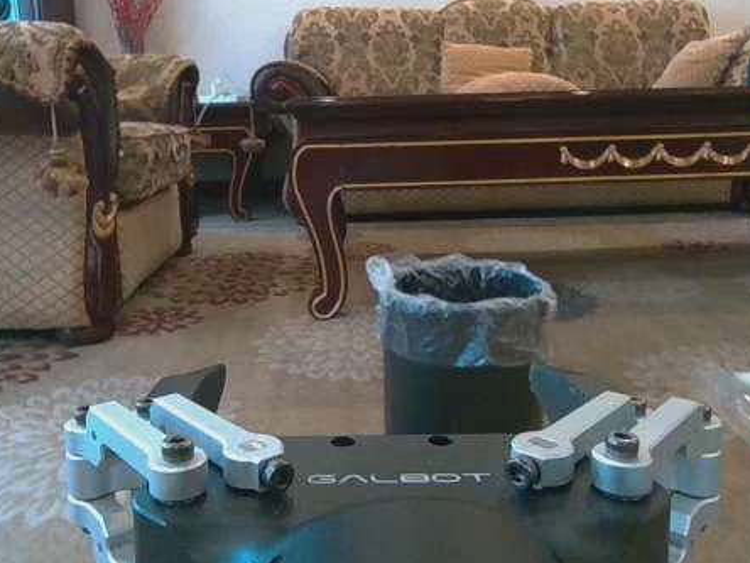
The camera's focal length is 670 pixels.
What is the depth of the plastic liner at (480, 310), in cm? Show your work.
Physical span ≈ 21.7 cm
Edge pixels: (378, 313), (554, 309)
Apparent span = sqrt((554 - 378)^2 + (313 - 309)^2) = 176 px
Distance from the camera = focal length * physical span / apparent span = 670 * 21.7 / 176 = 82.6 cm
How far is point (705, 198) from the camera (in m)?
2.777
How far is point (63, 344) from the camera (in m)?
1.458
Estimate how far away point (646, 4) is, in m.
3.273
